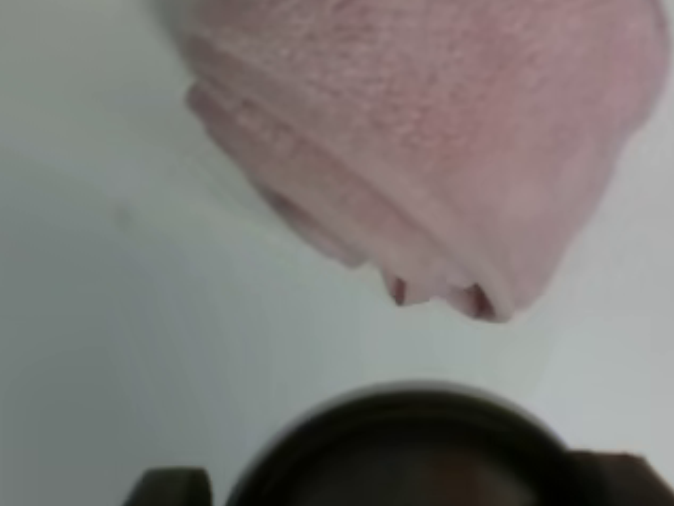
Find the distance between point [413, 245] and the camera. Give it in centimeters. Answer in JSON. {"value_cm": 26.9}
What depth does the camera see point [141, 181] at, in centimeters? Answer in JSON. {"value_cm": 32.3}
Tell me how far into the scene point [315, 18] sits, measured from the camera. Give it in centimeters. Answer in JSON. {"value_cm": 26.2}
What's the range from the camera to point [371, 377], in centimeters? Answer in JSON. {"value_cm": 34.3}
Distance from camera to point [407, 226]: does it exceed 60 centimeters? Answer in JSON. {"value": false}
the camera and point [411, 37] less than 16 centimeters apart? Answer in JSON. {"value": false}
